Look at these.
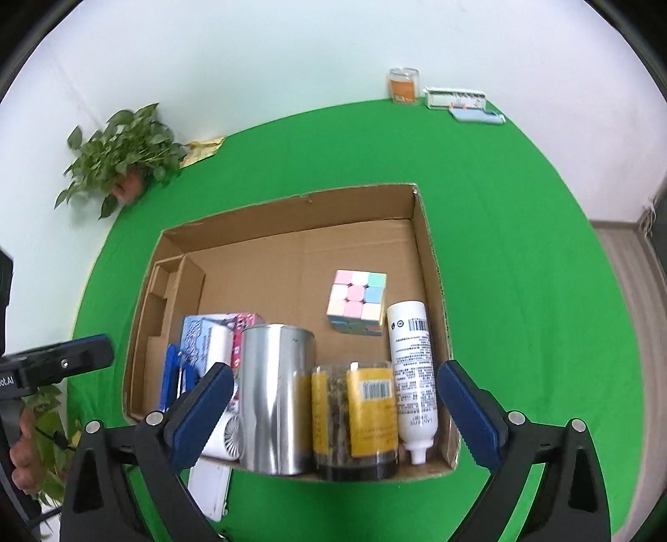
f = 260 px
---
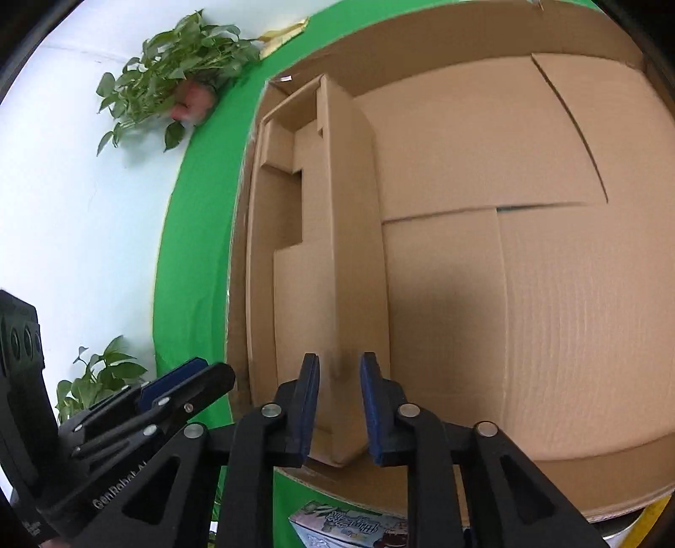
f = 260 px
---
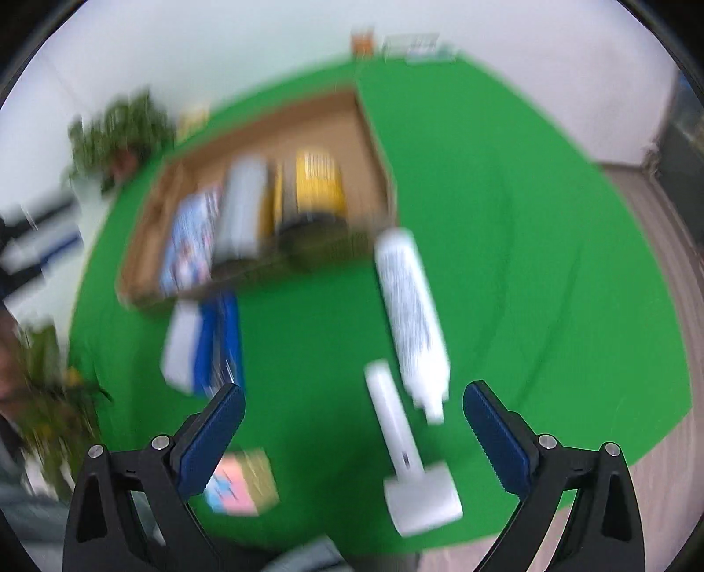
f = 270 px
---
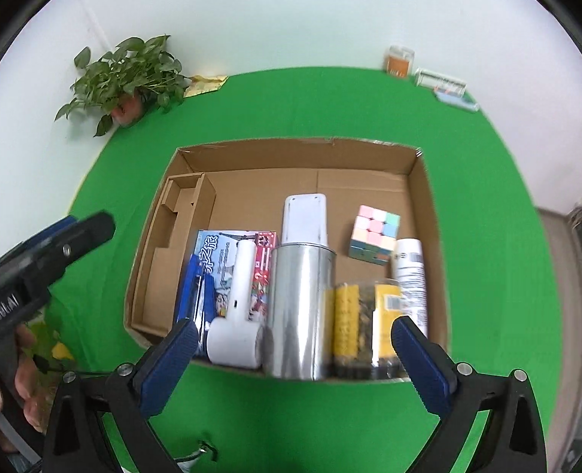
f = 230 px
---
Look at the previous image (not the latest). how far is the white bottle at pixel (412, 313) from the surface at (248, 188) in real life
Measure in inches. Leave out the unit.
10.9

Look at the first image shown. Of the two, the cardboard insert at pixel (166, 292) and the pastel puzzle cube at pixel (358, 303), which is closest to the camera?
pastel puzzle cube

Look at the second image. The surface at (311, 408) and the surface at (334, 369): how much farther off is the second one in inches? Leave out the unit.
2.2

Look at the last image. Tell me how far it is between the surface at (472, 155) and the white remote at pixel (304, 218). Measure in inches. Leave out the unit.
18.9

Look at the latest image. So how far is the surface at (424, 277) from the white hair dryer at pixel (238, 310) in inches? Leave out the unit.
11.6

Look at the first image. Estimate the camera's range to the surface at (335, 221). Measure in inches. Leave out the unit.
15.4

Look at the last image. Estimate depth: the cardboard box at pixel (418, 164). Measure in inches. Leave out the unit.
15.1

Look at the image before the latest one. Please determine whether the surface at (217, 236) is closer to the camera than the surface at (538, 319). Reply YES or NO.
NO

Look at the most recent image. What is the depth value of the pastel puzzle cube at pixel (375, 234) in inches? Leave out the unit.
13.3

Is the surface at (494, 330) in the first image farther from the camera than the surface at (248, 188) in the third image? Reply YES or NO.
NO

